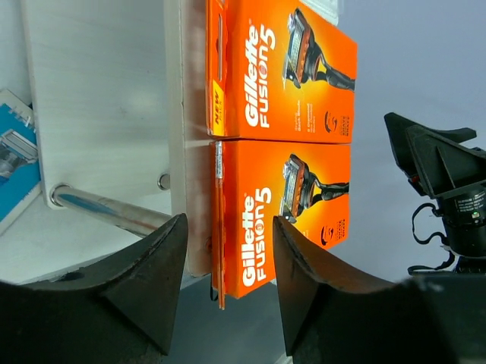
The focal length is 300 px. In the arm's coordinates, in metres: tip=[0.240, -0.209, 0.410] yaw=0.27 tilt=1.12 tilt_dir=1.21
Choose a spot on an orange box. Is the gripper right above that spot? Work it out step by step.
Orange box: pixel (281, 64)
Spot straight below the gripper: (172, 209)
Gap right in the image ≈ 0.066 m
Gap up in the image ≈ 0.096 m
Image right, in the arm's axes = (cos(yaw), sin(yaw)) = (cos(0.27), sin(0.27)) = (0.964, 0.267)
Image up, in the arm's axes = (-sin(yaw), cos(yaw)) = (-0.267, 0.964)
Move = gap right × image right + gap up × image up = 0.066 × (0.964, 0.267) + 0.096 × (-0.267, 0.964) = (0.038, 0.110) m
Goal = tip + move = (0.240, -0.209) + (0.038, 0.110) = (0.278, -0.099) m
Length of the move = √(0.038² + 0.110²) = 0.116 m
Lined up (within 0.02 m)? 0.116 ≥ 0.02, so no
